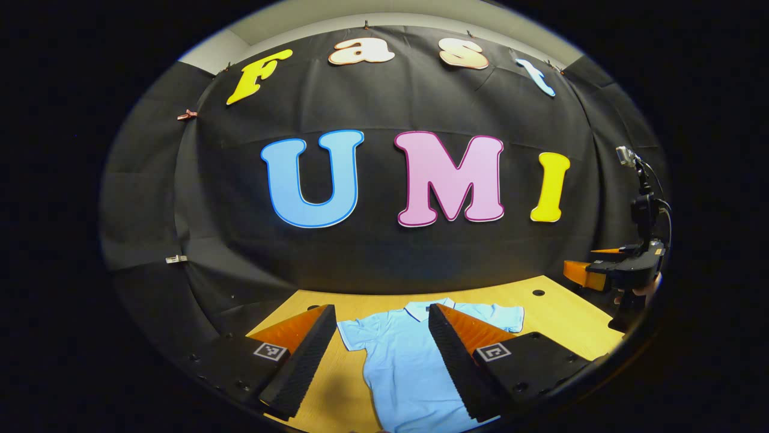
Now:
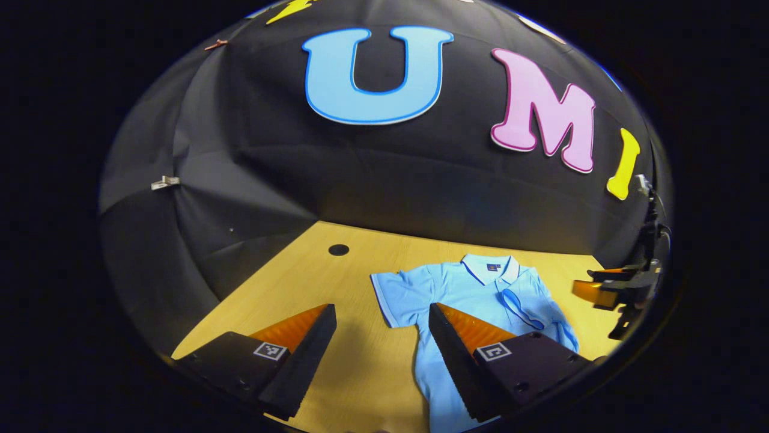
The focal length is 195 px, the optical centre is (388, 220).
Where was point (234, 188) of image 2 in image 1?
[232, 266]
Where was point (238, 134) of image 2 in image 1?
[228, 225]
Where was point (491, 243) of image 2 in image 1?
[433, 290]
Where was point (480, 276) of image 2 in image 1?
[417, 316]
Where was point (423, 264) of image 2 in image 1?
[374, 313]
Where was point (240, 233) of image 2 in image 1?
[240, 299]
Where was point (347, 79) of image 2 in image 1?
[297, 193]
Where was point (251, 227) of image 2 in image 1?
[248, 295]
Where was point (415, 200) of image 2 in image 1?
[359, 271]
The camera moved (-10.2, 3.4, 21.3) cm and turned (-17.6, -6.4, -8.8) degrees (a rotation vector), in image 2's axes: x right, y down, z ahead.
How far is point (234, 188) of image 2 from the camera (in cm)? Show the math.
Match in image 1: (232, 266)
Lens distortion: too large to triangulate
Depth ≈ 42.4 cm
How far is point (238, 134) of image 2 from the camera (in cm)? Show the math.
Match in image 1: (228, 225)
Lens distortion: too large to triangulate
Depth ≈ 37.0 cm
